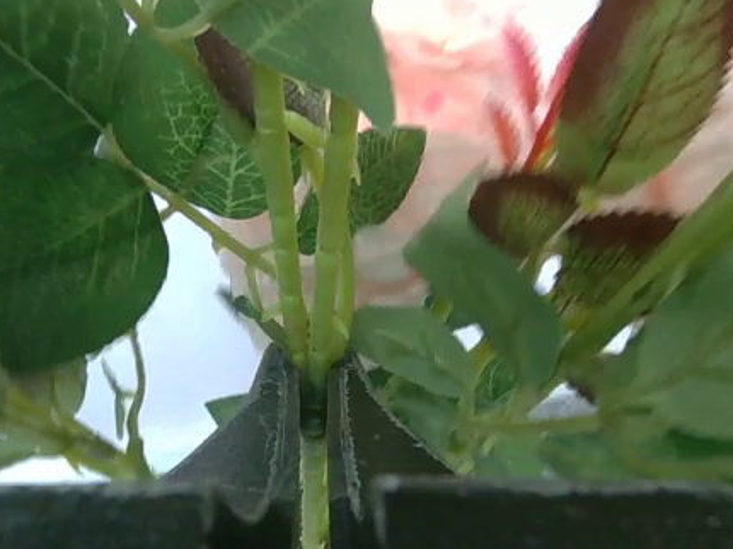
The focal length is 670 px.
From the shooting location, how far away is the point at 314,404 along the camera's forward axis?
11.1 cm

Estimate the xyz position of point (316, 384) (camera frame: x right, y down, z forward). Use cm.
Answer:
(-0.9, 2.0, 11.9)

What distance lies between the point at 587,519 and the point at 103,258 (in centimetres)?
10.7

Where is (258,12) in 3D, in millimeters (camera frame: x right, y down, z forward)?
(-14, -34, 84)

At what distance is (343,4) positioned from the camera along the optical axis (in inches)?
3.21

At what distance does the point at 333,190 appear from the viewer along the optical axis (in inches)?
4.19

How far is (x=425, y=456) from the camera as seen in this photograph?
0.287 ft

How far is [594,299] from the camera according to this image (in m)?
0.11

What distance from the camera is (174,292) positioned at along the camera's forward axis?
0.48 meters

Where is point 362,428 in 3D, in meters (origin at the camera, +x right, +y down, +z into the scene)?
(-0.001, 0.022, 0.096)

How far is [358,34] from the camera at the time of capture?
83 millimetres

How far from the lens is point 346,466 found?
84 mm

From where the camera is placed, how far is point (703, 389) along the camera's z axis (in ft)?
0.31
